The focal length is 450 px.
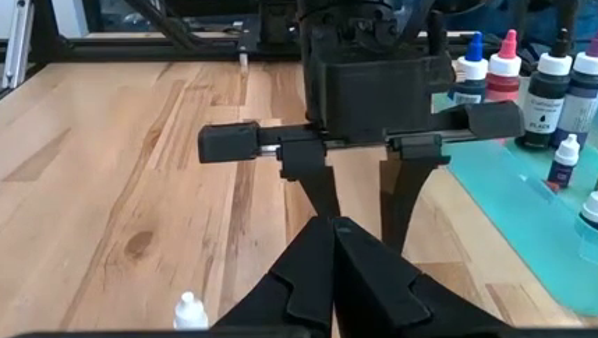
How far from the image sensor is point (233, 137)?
24.7cm

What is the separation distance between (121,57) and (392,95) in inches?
24.56

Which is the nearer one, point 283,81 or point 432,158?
point 432,158

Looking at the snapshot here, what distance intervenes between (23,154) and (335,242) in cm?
46.0

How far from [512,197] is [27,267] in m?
0.35

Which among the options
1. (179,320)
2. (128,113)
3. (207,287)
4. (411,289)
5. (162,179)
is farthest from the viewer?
(128,113)

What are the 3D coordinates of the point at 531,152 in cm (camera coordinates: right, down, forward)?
(23.7, -1.7, 46.4)

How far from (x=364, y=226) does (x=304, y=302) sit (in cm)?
30.0

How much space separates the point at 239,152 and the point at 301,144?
0.04m

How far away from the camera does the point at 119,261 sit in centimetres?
32.0

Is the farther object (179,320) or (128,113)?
(128,113)

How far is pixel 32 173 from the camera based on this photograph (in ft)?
1.37

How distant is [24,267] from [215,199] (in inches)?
5.86

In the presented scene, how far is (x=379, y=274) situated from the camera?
0.244 feet

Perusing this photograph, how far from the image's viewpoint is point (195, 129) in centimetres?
50.7

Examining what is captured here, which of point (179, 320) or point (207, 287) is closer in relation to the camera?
point (179, 320)

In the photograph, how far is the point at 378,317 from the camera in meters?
0.07

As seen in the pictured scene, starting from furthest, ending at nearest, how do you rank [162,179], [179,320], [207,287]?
[162,179], [207,287], [179,320]

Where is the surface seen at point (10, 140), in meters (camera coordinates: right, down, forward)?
(-0.309, -0.031, 0.476)

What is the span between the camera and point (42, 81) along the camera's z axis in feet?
2.09

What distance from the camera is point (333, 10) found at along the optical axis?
0.23 metres

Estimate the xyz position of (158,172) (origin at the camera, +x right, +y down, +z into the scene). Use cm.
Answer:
(-13.3, 0.3, 42.5)

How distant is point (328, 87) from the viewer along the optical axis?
20.8 cm
